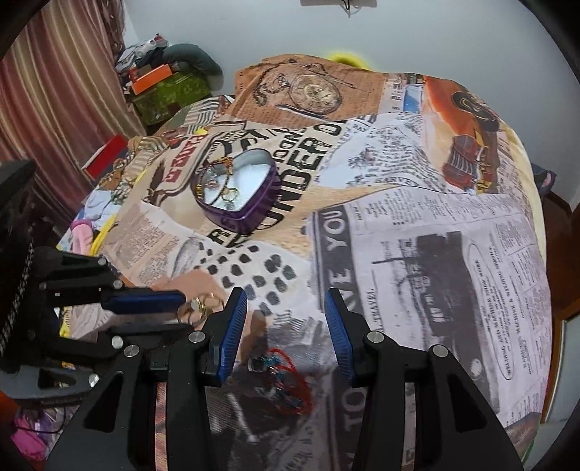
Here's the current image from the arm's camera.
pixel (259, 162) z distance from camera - 25.0 cm
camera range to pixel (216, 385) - 6.4 cm
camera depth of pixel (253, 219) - 22.3 cm
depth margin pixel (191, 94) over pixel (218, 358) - 120.4 cm
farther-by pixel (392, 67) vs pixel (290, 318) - 71.8 cm
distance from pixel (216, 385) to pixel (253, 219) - 17.5 cm
